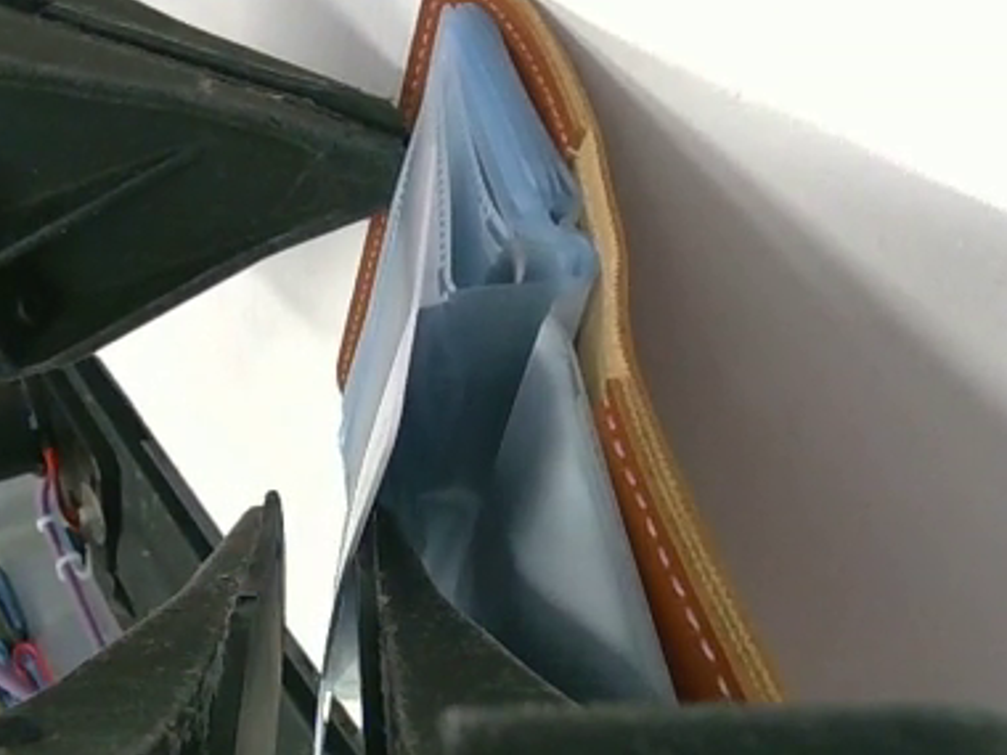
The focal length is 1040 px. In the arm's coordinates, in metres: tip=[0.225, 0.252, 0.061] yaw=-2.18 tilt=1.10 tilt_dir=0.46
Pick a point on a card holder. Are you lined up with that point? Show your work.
Card holder: pixel (716, 663)
Where the gripper would land, going straight down: (574, 447)
Gap right in the image ≈ 0.068 m
Gap up in the image ≈ 0.022 m, ignoring height (the point only appears below the landing spot because of the viewpoint)
Image right, in the arm's axes = (cos(yaw), sin(yaw)) = (cos(-2.18), sin(-2.18)) = (-0.572, -0.820)
Image up, in the arm's axes = (-sin(yaw), cos(yaw)) = (0.820, -0.572)
Move = gap right * image right + gap up * image up = 0.068 * (-0.572, -0.820) + 0.022 * (0.820, -0.572) = (-0.021, -0.068) m
Goal = tip + move = (0.225, 0.252) + (-0.021, -0.068) = (0.204, 0.184) m
Length of the move = sqrt((-0.021)^2 + (-0.068)^2) = 0.071 m
Lined up (within 0.02 m)? 0.071 >= 0.02, so no
